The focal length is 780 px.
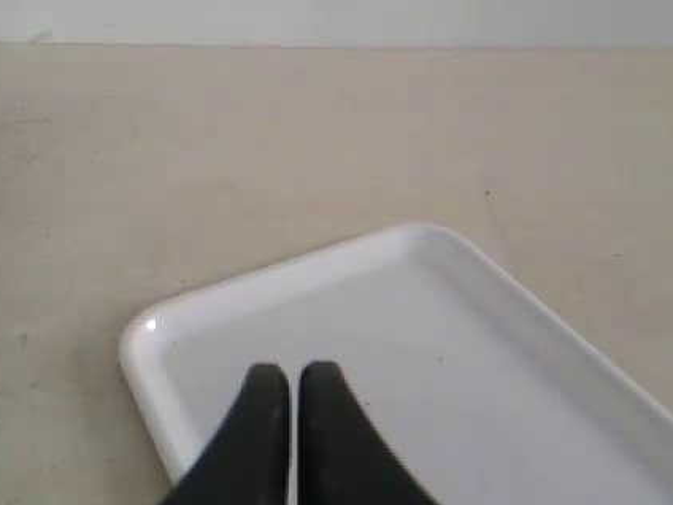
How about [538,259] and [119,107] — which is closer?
[538,259]

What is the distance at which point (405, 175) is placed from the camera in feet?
1.644

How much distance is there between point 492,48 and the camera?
0.661 m

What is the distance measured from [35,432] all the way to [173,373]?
0.063 metres

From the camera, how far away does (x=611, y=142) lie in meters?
0.545

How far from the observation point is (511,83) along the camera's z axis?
24.03 inches

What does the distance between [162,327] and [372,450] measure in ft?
0.990

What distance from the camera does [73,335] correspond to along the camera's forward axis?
1.246ft

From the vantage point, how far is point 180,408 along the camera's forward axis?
34.6 centimetres

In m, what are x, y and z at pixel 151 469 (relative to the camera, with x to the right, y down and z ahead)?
(-0.075, 0.088, 0.323)

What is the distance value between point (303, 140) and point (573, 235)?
188 mm

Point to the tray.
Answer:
(481,383)

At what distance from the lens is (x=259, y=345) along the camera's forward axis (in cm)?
37.9

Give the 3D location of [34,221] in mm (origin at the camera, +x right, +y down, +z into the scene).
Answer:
(-176, -18, 450)

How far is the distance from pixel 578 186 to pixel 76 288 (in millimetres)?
308

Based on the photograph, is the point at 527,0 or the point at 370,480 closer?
the point at 370,480

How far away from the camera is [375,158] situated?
1.697ft

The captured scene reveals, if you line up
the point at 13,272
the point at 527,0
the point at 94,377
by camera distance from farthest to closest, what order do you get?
the point at 527,0 → the point at 13,272 → the point at 94,377
